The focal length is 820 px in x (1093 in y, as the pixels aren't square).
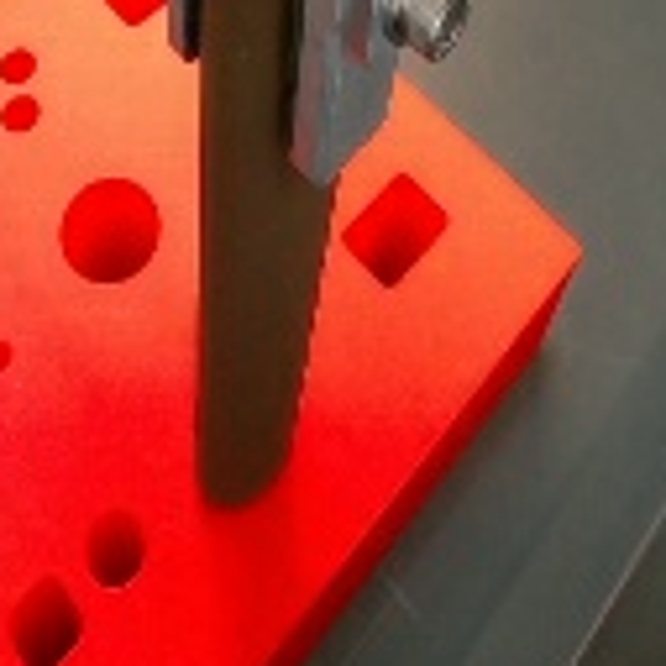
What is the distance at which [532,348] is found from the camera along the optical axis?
1.074ft

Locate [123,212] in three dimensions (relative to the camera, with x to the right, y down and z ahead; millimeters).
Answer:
(-79, -34, 301)

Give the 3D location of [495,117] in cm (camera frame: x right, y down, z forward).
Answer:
(7.6, -7.6, 39.4)

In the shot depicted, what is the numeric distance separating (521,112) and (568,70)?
0.04m

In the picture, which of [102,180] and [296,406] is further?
[102,180]

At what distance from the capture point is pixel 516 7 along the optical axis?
428 millimetres

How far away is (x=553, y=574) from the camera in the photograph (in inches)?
11.98

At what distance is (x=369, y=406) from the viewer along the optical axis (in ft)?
0.87

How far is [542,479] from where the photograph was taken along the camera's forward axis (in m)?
0.32

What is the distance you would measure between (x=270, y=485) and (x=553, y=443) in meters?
0.13

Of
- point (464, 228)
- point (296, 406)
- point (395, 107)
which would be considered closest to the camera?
point (296, 406)

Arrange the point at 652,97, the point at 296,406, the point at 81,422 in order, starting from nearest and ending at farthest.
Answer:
1. the point at 296,406
2. the point at 81,422
3. the point at 652,97

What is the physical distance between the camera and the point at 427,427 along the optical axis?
26.6 centimetres

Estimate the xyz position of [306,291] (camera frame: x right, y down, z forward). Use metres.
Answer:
(-0.006, -0.007, 0.185)

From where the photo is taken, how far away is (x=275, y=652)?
233 millimetres

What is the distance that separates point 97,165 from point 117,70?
3.8 centimetres

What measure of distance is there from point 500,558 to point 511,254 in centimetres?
8.0

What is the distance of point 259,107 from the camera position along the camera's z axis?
0.14 meters

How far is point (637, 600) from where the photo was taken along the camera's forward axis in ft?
0.96

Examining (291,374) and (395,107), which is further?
(395,107)

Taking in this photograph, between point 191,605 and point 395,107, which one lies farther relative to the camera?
point 395,107

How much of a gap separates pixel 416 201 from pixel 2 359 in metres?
0.15
